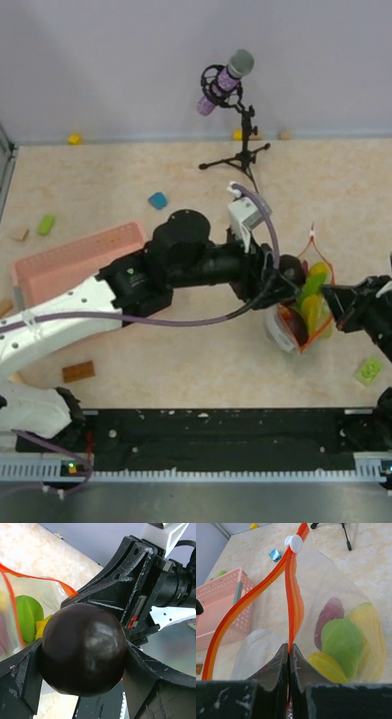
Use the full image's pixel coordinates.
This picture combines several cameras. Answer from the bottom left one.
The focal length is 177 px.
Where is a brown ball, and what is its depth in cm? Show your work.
Pixel: (82, 648)
Edge pixels: (77, 695), (90, 604)
Apparent size = √((90 − 77)² + (695 − 604)²) = 92 px
Physical size ≈ 5.8 cm
Depth = focal length × physical size ÷ apparent size = 177 × 5.8 ÷ 92 = 11.2 cm
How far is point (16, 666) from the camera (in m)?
0.09
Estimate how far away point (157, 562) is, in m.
0.19
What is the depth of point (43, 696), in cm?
38.1
